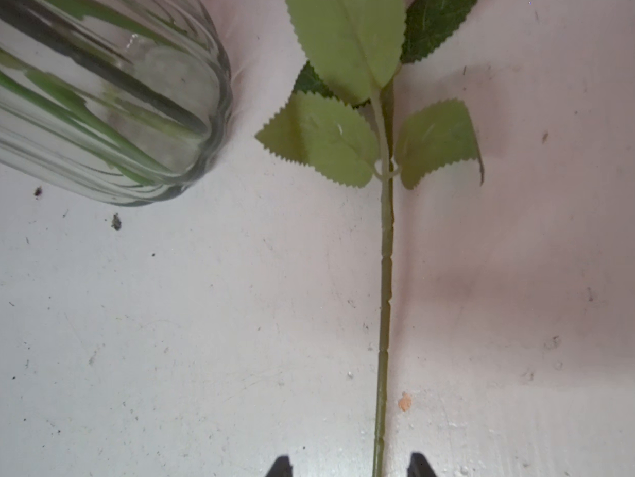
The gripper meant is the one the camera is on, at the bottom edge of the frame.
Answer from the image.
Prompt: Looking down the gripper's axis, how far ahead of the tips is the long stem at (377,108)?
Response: Approximately 71 millimetres

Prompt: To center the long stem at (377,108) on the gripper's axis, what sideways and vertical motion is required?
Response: Right by 8 millimetres, then up by 83 millimetres

